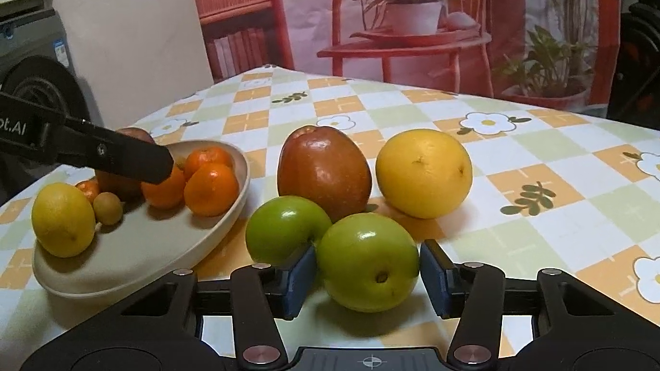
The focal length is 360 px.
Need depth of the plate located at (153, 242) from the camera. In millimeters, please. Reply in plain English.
The depth of the plate located at (153, 242) is 218 mm.
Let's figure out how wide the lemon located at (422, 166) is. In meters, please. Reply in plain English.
The width of the lemon located at (422, 166) is 0.057 m.
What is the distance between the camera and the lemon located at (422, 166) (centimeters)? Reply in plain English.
Measured from the camera, the lemon located at (422, 166) is 19.4 cm away.
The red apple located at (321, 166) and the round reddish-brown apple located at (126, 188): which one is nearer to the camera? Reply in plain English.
Comparing the red apple located at (321, 166) with the round reddish-brown apple located at (126, 188), the nearer to the camera is the red apple.
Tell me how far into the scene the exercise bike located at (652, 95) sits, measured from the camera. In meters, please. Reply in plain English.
In camera coordinates, the exercise bike located at (652, 95) has a depth of 0.898 m.
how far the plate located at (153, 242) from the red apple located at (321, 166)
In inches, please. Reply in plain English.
Between the plate located at (153, 242) and the red apple located at (321, 166), the distance is 5.4 in.
